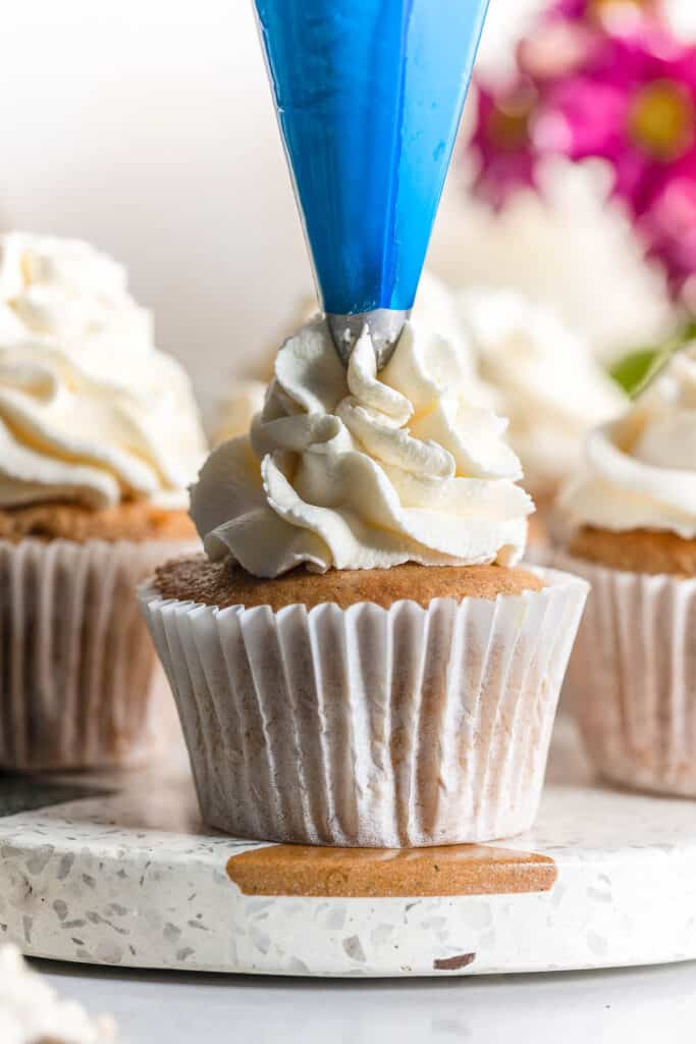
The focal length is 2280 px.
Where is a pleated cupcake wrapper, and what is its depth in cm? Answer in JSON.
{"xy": [370, 712], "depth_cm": 35.3}
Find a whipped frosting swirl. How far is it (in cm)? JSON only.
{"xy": [363, 465], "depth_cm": 35.5}
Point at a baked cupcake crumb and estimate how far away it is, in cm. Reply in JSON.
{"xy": [336, 583], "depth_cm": 35.2}
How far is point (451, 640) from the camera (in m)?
0.350
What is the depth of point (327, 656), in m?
0.349
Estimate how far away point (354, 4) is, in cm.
34.3
